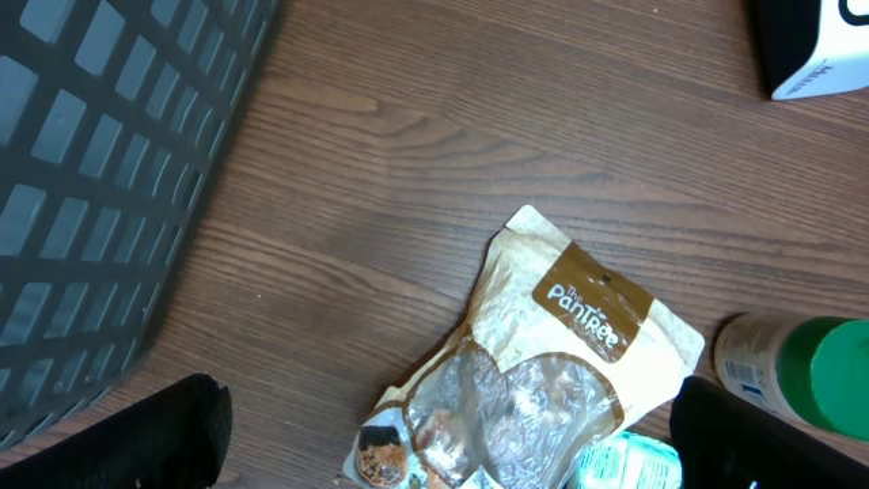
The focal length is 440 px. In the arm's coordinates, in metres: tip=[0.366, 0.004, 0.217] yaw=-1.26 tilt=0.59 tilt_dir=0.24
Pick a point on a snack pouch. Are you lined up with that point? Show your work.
Snack pouch: pixel (568, 353)
Spot straight below the gripper: (419, 333)
Error right in the image ≈ 0.095 m
Error up in the image ≈ -0.011 m
Image right, in the arm's axes = (cos(yaw), sin(yaw)) = (cos(-1.26), sin(-1.26)) = (0.306, -0.952)
Image up, in the arm's axes = (-sin(yaw), cos(yaw)) = (0.952, 0.306)
Move = error right × image right + error up × image up = 0.095 × (0.306, -0.952) + (-0.011) × (0.952, 0.306) = (0.019, -0.094) m
New position = tip + move = (0.366, 0.004) + (0.019, -0.094) = (0.385, -0.090) m
Length of the move = √(0.019² + (-0.094)²) = 0.096 m
Lined up (within 0.02 m)? 0.096 ≥ 0.02, so no
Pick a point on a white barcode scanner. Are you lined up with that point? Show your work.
White barcode scanner: pixel (812, 33)
Spot straight below the gripper: (419, 333)
Error right in the image ≈ 0.263 m
Error up in the image ≈ 0.203 m
Image right, in the arm's axes = (cos(yaw), sin(yaw)) = (cos(-1.26), sin(-1.26)) = (0.306, -0.952)
Image up, in the arm's axes = (-sin(yaw), cos(yaw)) = (0.952, 0.306)
Move = error right × image right + error up × image up = 0.263 × (0.306, -0.952) + 0.203 × (0.952, 0.306) = (0.274, -0.188) m
New position = tip + move = (0.366, 0.004) + (0.274, -0.188) = (0.640, -0.184) m
Length of the move = √(0.274² + (-0.188)²) = 0.332 m
Lined up (within 0.02 m)? 0.332 ≥ 0.02, so no
